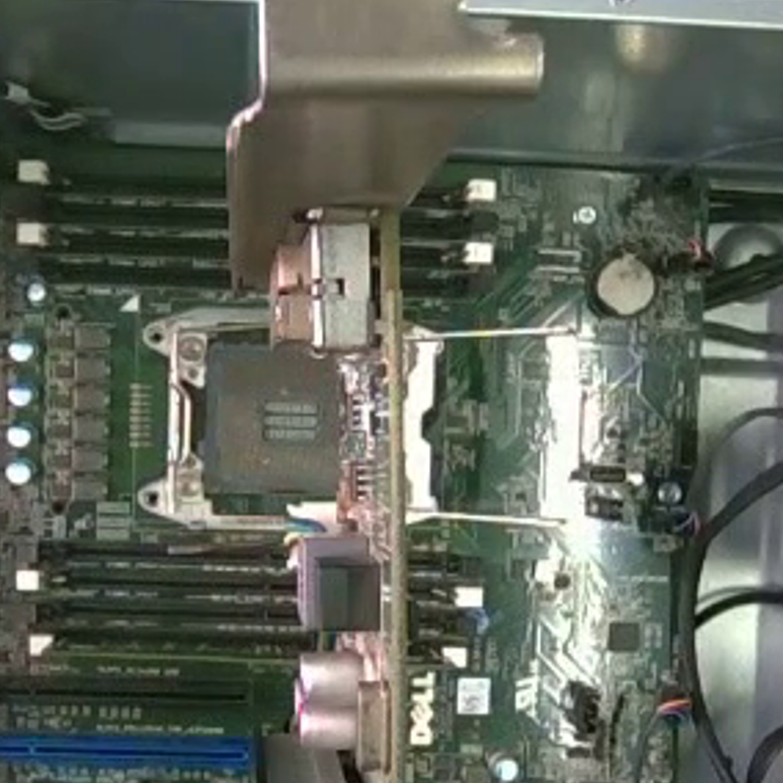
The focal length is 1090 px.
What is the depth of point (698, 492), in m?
0.38
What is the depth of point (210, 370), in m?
0.37
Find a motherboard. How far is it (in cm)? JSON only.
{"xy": [89, 481], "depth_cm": 37.2}
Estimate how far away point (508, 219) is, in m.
0.37
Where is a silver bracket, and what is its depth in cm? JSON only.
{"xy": [376, 73], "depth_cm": 10.0}
